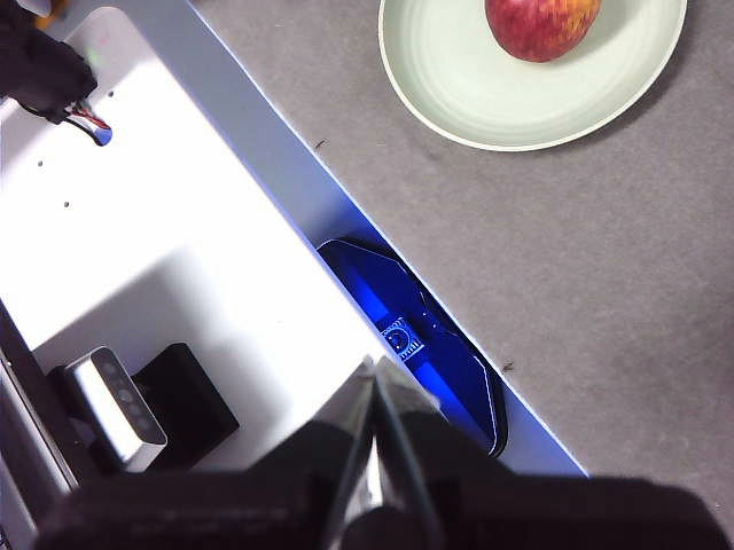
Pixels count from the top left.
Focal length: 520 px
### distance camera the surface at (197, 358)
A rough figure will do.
404 mm.

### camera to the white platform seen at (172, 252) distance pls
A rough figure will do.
419 mm.

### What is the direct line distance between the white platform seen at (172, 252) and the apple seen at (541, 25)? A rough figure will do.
314 mm.

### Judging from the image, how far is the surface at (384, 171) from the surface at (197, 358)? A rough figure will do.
205 mm.

